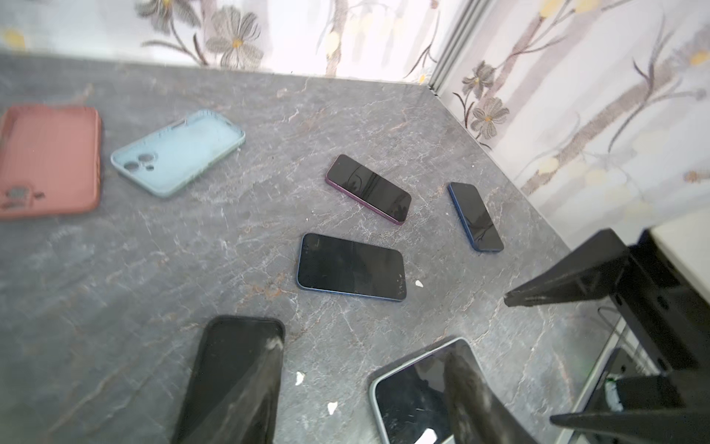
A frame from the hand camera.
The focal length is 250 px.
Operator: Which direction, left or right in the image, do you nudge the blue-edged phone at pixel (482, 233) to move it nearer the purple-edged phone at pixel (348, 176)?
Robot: left
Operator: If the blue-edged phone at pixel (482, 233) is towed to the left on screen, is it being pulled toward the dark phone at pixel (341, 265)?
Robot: yes
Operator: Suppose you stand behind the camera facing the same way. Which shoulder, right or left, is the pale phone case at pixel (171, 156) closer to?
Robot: left
